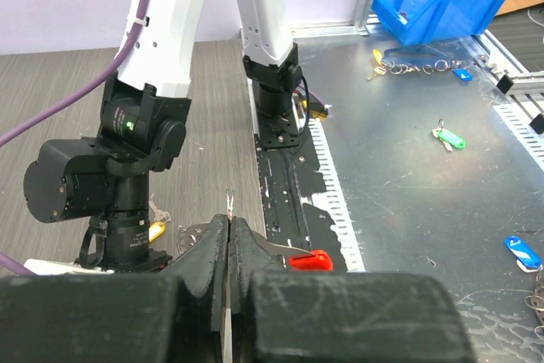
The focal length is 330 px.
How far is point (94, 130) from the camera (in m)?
0.63
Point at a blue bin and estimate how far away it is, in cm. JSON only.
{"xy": [422, 22], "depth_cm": 70.1}
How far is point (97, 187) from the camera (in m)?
0.29
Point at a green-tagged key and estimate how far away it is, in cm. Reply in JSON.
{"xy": [447, 136], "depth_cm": 57.7}
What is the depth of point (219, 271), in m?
0.09
